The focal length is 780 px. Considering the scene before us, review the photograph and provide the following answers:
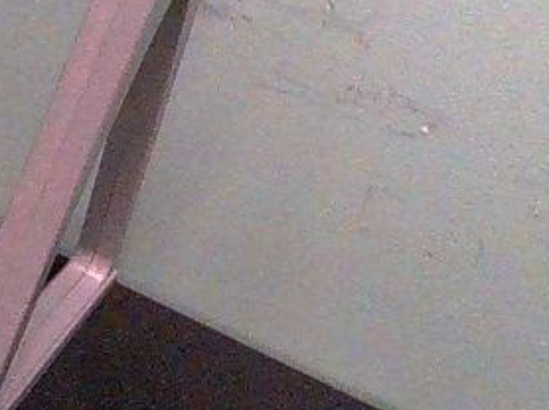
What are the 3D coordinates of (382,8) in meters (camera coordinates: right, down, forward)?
(0.050, -0.093, 0.380)

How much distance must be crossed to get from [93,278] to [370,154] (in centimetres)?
15.7

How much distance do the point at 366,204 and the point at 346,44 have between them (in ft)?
0.27

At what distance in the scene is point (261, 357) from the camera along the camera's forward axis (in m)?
0.44

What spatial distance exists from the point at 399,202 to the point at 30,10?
0.717 feet

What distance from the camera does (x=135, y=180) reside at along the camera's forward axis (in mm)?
384

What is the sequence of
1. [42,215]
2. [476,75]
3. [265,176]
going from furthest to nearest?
[265,176], [476,75], [42,215]

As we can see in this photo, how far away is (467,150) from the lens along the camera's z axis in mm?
398

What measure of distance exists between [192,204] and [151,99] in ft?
0.30

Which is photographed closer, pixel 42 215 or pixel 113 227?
pixel 42 215

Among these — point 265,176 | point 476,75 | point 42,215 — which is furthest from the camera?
point 265,176

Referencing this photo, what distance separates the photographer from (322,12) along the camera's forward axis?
38.3cm

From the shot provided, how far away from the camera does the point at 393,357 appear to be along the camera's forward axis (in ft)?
1.44

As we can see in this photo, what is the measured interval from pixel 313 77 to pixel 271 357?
0.518ft

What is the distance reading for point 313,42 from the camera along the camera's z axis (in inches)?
15.29

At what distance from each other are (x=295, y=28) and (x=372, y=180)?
0.284ft

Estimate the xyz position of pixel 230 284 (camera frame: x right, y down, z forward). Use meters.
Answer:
(-0.026, 0.045, 0.438)

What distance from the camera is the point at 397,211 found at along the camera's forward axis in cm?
41.2

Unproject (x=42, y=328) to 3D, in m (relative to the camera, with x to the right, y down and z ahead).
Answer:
(-0.110, 0.059, 0.359)

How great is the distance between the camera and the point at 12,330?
273 mm

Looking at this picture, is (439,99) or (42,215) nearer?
(42,215)

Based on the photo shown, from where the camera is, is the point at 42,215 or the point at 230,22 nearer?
the point at 42,215

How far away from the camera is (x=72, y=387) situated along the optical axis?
1.144ft
